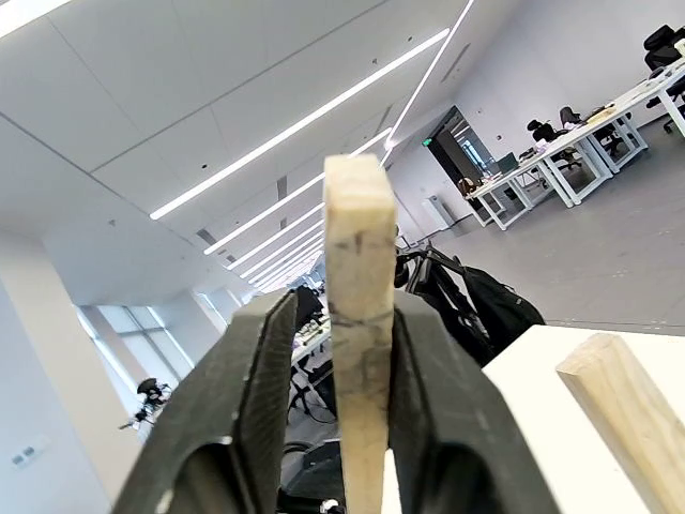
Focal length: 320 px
(1) Where along the depth axis is the spot at 381,365, counting from the camera, in millimeters? No need to be exact.
Solution: 76
(2) From where the camera sits, does the spot at 547,426 lie nearer than the spot at 272,423? True or false?
Solution: False
(3) Under 37 mm from the camera, the spot at 460,368? True or false?
Solution: False
(4) Identify whichever of the spot at 635,337 and the spot at 271,367 lies farther from the camera.
Solution: spot at 635,337
(5) What depth would a depth sensor at the camera report for the spot at 239,339, in millimeters? No need to be exact.
Solution: 68
(6) If you measured straight from the spot at 239,339 to the spot at 381,365 with a ruler, what would you get, in millimeters? No need to be exact.
Solution: 33
